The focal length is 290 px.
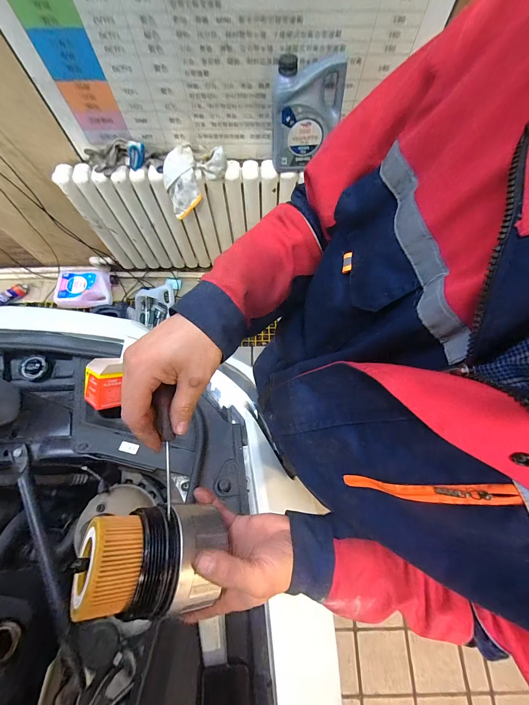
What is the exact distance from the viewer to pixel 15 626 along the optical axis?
0.563 metres

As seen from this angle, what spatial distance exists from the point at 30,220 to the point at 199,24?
3.781 feet

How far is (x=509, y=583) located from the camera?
203 millimetres

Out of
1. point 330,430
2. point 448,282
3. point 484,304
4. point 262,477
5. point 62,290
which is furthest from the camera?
point 62,290

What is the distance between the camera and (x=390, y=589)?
0.988 feet

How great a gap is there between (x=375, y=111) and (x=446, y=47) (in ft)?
0.219

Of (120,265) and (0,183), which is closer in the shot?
(0,183)

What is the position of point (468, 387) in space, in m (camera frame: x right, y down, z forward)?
(0.118, 0.020, 0.169)

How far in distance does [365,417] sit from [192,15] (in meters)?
1.079

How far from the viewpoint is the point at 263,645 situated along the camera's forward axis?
0.509 metres

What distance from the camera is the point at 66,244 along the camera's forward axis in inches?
59.97

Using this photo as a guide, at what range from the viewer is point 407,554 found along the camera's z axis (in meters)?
0.265

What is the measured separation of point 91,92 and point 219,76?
415 mm

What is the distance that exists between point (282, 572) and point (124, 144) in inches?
52.80

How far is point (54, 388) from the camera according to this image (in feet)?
2.550

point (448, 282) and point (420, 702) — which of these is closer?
point (448, 282)

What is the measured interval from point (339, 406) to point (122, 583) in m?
0.250

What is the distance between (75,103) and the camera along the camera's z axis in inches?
37.41

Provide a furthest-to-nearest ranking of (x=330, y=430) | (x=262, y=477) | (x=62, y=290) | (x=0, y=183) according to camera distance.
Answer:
(x=62, y=290), (x=0, y=183), (x=262, y=477), (x=330, y=430)

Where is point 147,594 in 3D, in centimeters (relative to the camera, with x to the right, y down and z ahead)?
(-10.1, 20.9, 25.2)

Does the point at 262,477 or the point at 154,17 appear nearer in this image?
the point at 262,477

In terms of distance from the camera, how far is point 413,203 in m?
0.208

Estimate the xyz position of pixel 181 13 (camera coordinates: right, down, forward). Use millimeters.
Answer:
(-212, -869, 749)
